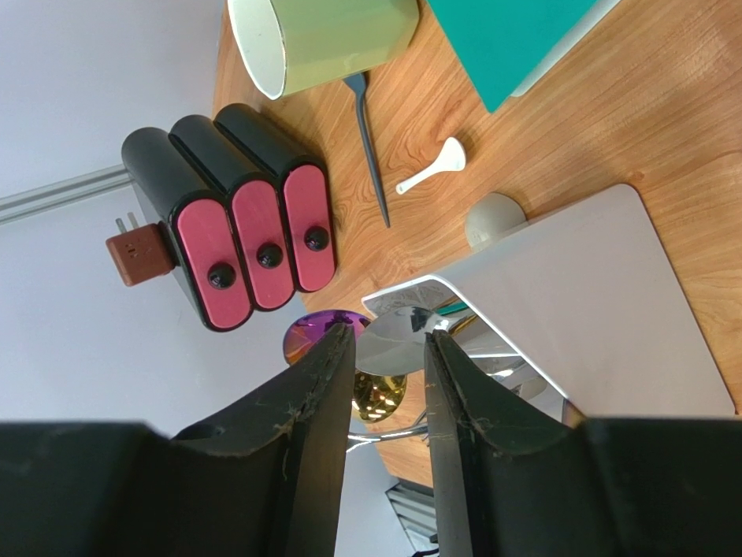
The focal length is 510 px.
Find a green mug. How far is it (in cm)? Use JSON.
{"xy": [316, 35], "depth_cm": 30.4}
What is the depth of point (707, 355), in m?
0.271
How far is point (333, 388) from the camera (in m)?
0.103
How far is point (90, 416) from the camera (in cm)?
81.0
